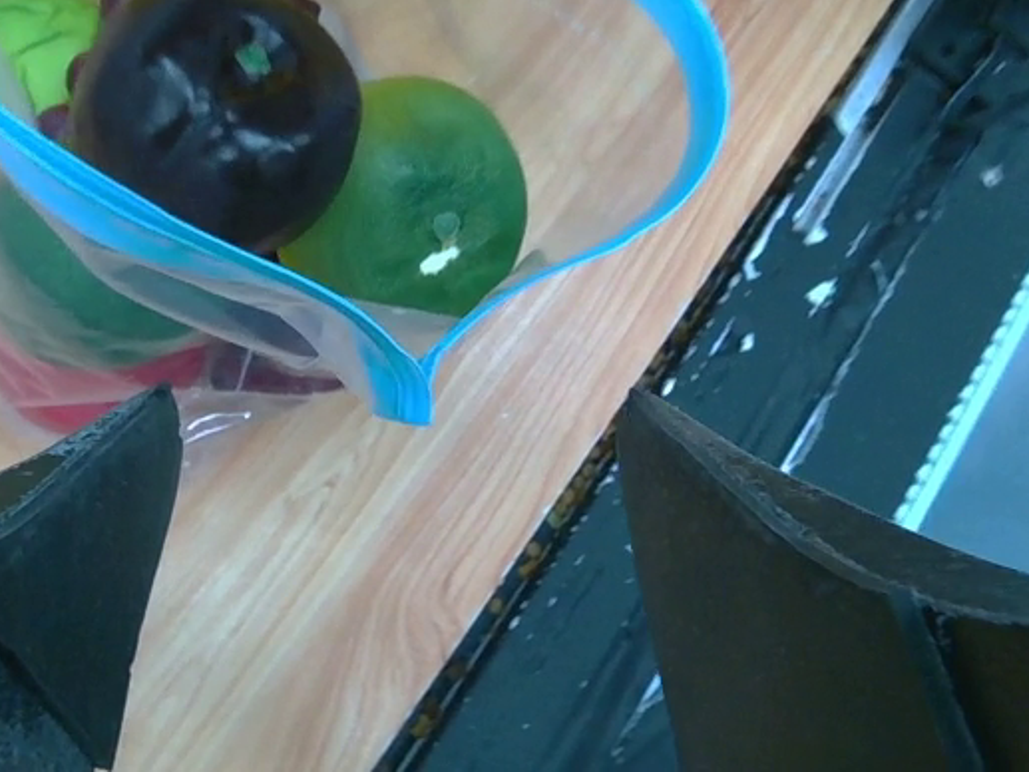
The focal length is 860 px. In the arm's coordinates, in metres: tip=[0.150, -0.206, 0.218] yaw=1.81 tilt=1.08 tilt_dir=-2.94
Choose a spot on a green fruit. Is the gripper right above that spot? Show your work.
Green fruit: at (412, 243)
Going straight down, the gripper lands at: (359, 442)
Error right in the picture ≈ 0.008 m
Error up in the picture ≈ 0.045 m
Picture right, in the arm's axes = (cos(yaw), sin(yaw)) = (cos(1.81), sin(1.81)) = (-0.237, 0.972)
Picture up, in the arm's axes = (-sin(yaw), cos(yaw)) = (-0.972, -0.237)
Move = error right * picture right + error up * picture up = 0.008 * (-0.237, 0.972) + 0.045 * (-0.972, -0.237) = (-0.046, -0.003) m
Goal = tip + move = (0.150, -0.206) + (-0.046, -0.003) = (0.104, -0.209) m
Distance to move = sqrt((-0.046)^2 + (-0.003)^2) = 0.046 m
Lined up (within 0.02 m)? 0.046 >= 0.02, so no
